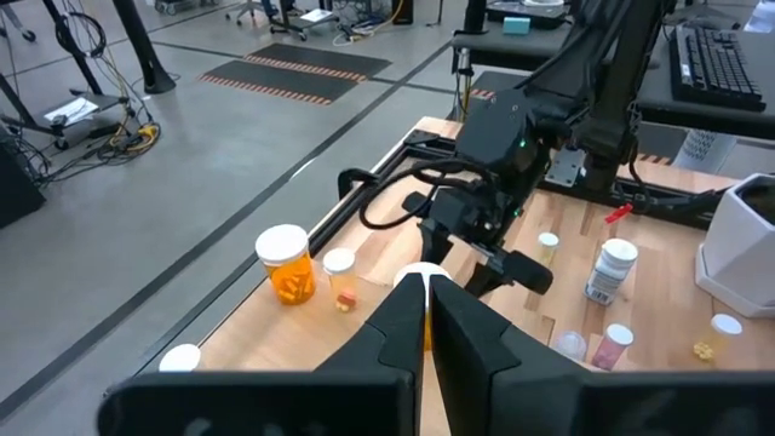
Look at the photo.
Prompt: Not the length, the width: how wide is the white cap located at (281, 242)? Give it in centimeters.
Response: 4.4 centimetres

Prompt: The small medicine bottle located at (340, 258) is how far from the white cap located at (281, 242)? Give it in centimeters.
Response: 5.4 centimetres

